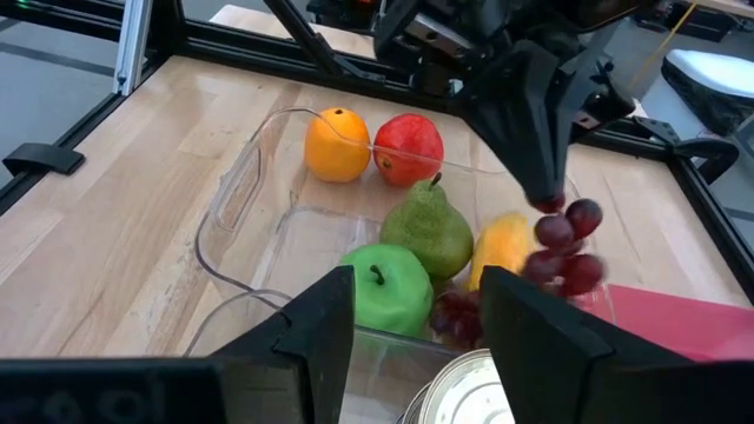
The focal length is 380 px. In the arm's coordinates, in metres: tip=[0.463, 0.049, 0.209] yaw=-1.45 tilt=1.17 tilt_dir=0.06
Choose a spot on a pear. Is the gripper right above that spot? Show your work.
Pear: pixel (427, 230)
Spot straight below the gripper: below the image
Error right in the image ≈ 0.046 m
Error up in the image ≈ 0.143 m
Image right, in the arm's axes = (cos(yaw), sin(yaw)) = (cos(-1.45), sin(-1.45)) = (0.121, -0.993)
Image up, in the arm's axes = (-sin(yaw), cos(yaw)) = (0.993, 0.121)
Move = error right × image right + error up × image up = 0.046 × (0.121, -0.993) + 0.143 × (0.993, 0.121) = (0.148, -0.028) m
Goal = tip + move = (0.463, 0.049) + (0.148, -0.028) = (0.611, 0.021) m
Length of the move = √(0.148² + (-0.028)²) = 0.151 m
Lined up (within 0.02 m)? 0.151 ≥ 0.02, so no
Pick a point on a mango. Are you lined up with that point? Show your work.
Mango: pixel (501, 250)
Spot straight below the gripper: below the image
Error right in the image ≈ 0.110 m
Error up in the image ≈ 0.141 m
Image right, in the arm's axes = (cos(yaw), sin(yaw)) = (cos(-1.45), sin(-1.45)) = (0.121, -0.993)
Image up, in the arm's axes = (-sin(yaw), cos(yaw)) = (0.993, 0.121)
Move = error right × image right + error up × image up = 0.110 × (0.121, -0.993) + 0.141 × (0.993, 0.121) = (0.153, -0.092) m
Goal = tip + move = (0.463, 0.049) + (0.153, -0.092) = (0.616, -0.043) m
Length of the move = √(0.153² + (-0.092)²) = 0.179 m
Lined up (within 0.02 m)? 0.179 ≥ 0.02, so no
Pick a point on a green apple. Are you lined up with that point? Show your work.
Green apple: pixel (379, 292)
Spot straight below the gripper: below the image
Error right in the image ≈ 0.008 m
Error up in the image ≈ 0.079 m
Image right, in the arm's axes = (cos(yaw), sin(yaw)) = (cos(-1.45), sin(-1.45)) = (0.121, -0.993)
Image up, in the arm's axes = (-sin(yaw), cos(yaw)) = (0.993, 0.121)
Move = error right × image right + error up × image up = 0.008 × (0.121, -0.993) + 0.079 × (0.993, 0.121) = (0.079, 0.002) m
Goal = tip + move = (0.463, 0.049) + (0.079, 0.002) = (0.542, 0.051) m
Length of the move = √(0.079² + 0.002²) = 0.079 m
Lined up (within 0.02 m)? 0.079 ≥ 0.02, so no
